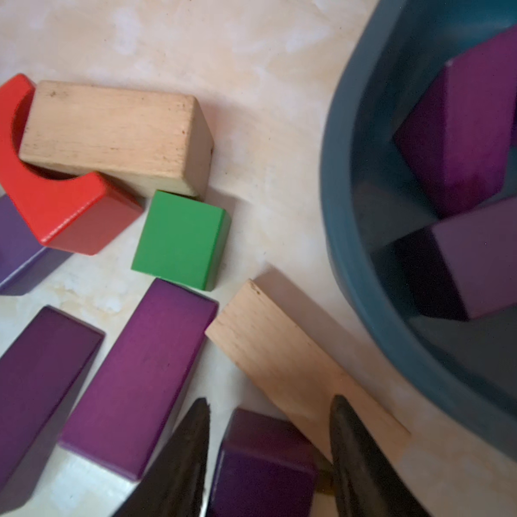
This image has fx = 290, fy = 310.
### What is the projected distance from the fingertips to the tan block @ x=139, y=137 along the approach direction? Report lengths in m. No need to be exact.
0.04 m

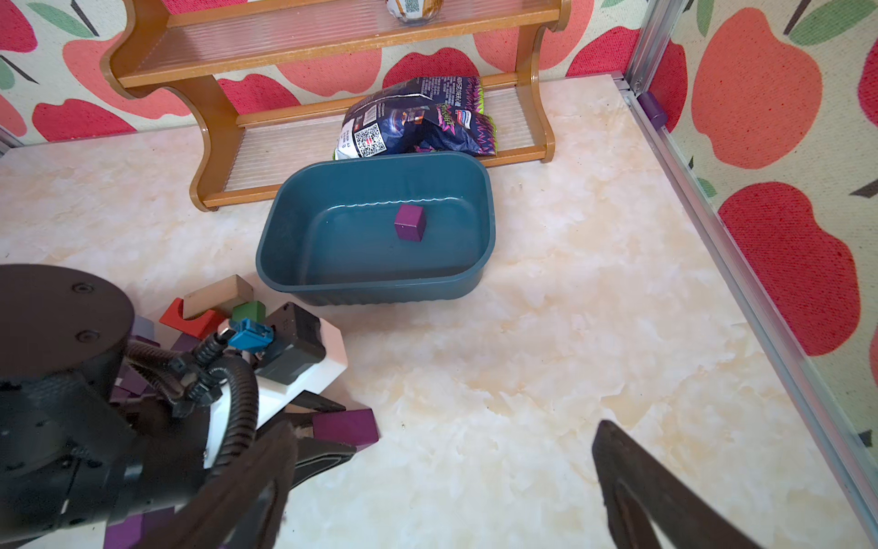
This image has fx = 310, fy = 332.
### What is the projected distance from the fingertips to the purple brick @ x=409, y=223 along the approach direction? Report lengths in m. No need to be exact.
0.28 m

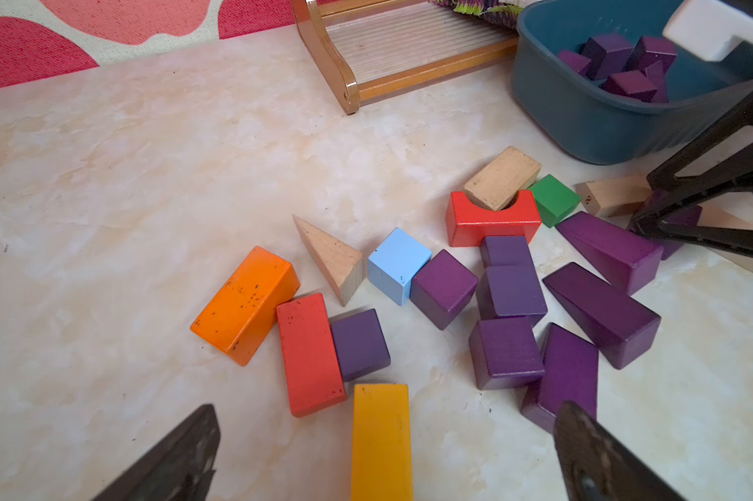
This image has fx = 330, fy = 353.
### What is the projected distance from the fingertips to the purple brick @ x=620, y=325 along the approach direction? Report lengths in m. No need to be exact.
0.09 m

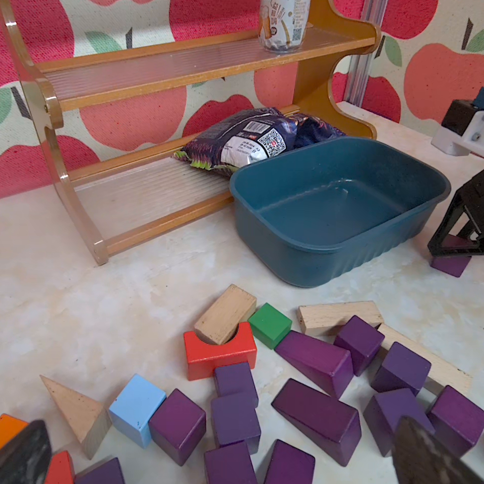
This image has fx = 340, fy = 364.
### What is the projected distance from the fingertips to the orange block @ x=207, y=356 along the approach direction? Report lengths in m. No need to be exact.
0.14 m

